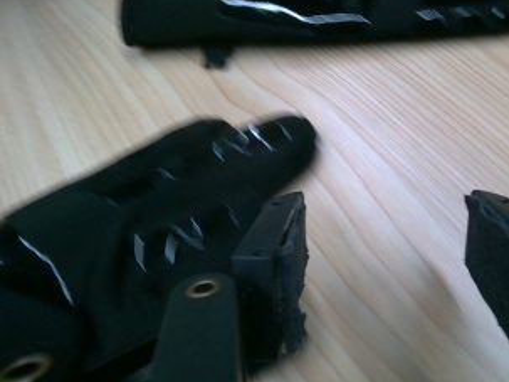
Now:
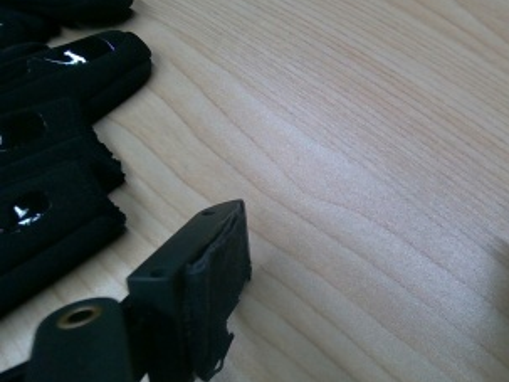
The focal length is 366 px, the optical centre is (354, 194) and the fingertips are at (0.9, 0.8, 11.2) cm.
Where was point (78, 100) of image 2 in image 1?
[259, 190]
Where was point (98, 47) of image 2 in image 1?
[277, 134]
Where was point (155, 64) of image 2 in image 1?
[319, 148]
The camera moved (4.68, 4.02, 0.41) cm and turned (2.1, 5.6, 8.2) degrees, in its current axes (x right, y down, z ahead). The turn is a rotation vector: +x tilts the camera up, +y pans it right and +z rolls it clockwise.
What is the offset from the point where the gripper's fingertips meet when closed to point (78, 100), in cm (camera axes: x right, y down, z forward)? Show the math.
Match in image 1: (259, 190)
Lens distortion: small
With the camera's turn undone = (259, 190) rotated by (-2.1, -5.6, -8.2) degrees = (221, 220)
Disparity in x = 221 - 78 = 143 px
Pixels from centre = 221 - 354 = -133 px
Depth = (focal length * move right - pixels from centre * move ahead) / disparity = (366 * 4.68 - (-133) * 0.41) / 143 = (1712.88 - (-54.53)) / 143 = 1767.41 / 143 = 12.4 cm
Right of the camera = (x - centre x) * depth / focal length = (78 - 354) * 12.4 / 366 = -9.4 cm
Down from the camera = (y - centre y) * depth / focal length = (100 - 194) * 12.4 / 366 = -3.2 cm
Offset = (right, down, depth) - fingertips = (-9.4, -3.2, 12.4) - (0.9, 0.8, 11.2) = (-10.3, -4.0, 1.2) cm
Would closing now pinch that exact spot? no
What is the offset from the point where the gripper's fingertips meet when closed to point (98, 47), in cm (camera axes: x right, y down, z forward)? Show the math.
Match in image 1: (277, 134)
Lens distortion: small
With the camera's turn undone = (277, 134) rotated by (-2.1, -5.6, -8.2) degrees = (232, 161)
Disparity in x = 232 - 98 = 134 px
Pixels from centre = 232 - 354 = -122 px
Depth = (focal length * move right - pixels from centre * move ahead) / disparity = (366 * 4.68 - (-122) * 0.41) / 134 = (1712.88 - (-50.02)) / 134 = 1762.9 / 134 = 13.2 cm
Right of the camera = (x - centre x) * depth / focal length = (98 - 354) * 13.2 / 366 = -9.2 cm
Down from the camera = (y - centre y) * depth / focal length = (47 - 194) * 13.2 / 366 = -5.3 cm
Offset = (right, down, depth) - fingertips = (-9.2, -5.3, 13.2) - (0.9, 0.8, 11.2) = (-10.1, -6.1, 2.0) cm
Would closing now pinch that exact spot? no
